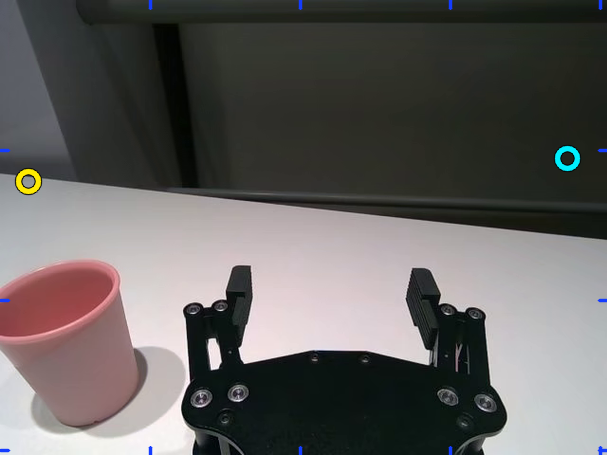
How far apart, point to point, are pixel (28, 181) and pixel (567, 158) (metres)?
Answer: 1.080 m.
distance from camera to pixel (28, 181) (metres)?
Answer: 0.554 m.
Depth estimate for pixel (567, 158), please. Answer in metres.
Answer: 0.868 m.
